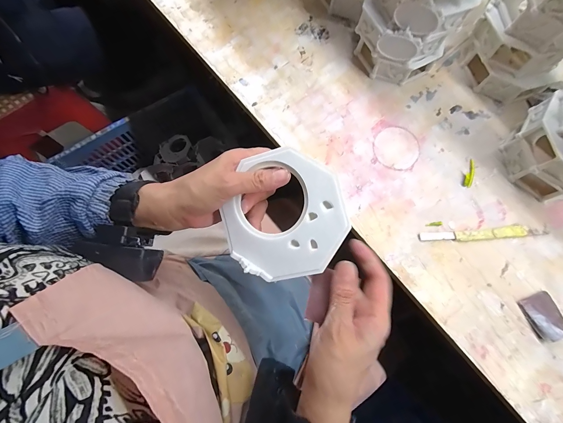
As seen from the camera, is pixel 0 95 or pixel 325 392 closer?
pixel 325 392

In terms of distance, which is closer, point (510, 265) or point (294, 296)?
point (510, 265)

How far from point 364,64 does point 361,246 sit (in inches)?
11.62

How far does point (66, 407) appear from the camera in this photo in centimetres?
15.1

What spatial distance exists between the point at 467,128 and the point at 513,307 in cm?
24.1

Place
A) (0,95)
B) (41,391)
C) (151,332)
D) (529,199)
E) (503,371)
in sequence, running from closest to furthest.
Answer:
(41,391) → (151,332) → (503,371) → (529,199) → (0,95)

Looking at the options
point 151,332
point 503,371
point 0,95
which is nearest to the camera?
point 151,332

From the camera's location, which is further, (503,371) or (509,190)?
(509,190)

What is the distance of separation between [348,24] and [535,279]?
17.53 inches

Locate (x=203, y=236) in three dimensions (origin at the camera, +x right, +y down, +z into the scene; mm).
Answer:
(-128, 41, 433)

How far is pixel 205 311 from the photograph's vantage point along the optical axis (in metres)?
0.321

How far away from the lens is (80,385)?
0.523 feet

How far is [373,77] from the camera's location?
1.289ft

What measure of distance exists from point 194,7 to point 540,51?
48.3cm

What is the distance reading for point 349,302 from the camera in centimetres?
22.4

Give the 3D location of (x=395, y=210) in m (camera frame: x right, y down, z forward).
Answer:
(0.149, -0.001, 0.346)

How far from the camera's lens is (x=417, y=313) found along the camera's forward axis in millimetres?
630

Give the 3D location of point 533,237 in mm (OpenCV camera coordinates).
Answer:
(323, 34, 339)

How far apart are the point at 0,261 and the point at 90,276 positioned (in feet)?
0.173

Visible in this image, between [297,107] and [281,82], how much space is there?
0.157ft

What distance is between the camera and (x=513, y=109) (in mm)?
382

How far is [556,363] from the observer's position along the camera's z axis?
305 millimetres

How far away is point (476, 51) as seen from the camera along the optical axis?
1.214 ft
